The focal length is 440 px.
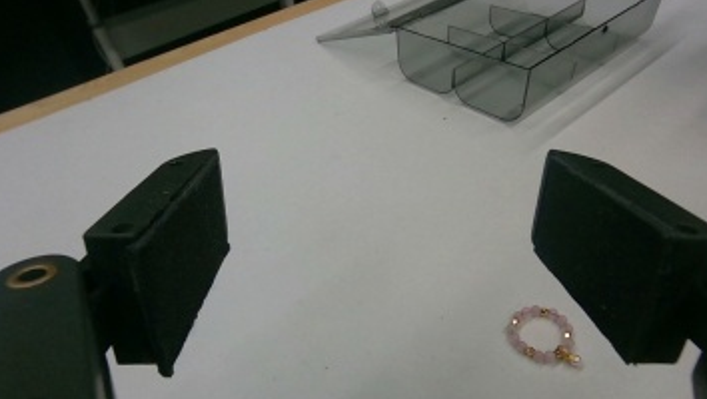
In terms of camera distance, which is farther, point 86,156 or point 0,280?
point 86,156

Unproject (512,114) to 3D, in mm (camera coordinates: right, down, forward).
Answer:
(112, -60, 307)

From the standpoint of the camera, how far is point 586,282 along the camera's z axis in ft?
0.306

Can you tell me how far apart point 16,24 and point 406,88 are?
5.648 feet

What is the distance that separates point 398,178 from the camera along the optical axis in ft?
0.923

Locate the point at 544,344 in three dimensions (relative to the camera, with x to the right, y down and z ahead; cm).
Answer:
(8.2, 6.3, 18.8)

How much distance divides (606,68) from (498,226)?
0.683 feet

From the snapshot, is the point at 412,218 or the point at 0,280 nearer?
the point at 0,280

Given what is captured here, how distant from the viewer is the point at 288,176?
296 millimetres

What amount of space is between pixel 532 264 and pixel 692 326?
5.85 inches

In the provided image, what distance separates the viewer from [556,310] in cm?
19.9

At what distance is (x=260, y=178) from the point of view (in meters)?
0.298

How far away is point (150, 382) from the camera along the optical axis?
196 mm

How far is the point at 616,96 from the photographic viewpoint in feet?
1.051

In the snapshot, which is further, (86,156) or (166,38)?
(166,38)

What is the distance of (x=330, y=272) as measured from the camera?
0.231m

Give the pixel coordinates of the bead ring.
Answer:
(544, 338)
